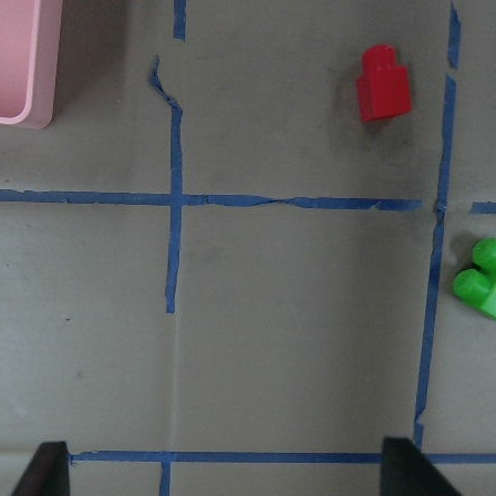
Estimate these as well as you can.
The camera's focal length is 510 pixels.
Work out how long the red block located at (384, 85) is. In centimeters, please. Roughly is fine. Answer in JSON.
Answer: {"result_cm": 6}
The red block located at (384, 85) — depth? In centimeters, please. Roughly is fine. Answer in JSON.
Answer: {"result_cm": 42}
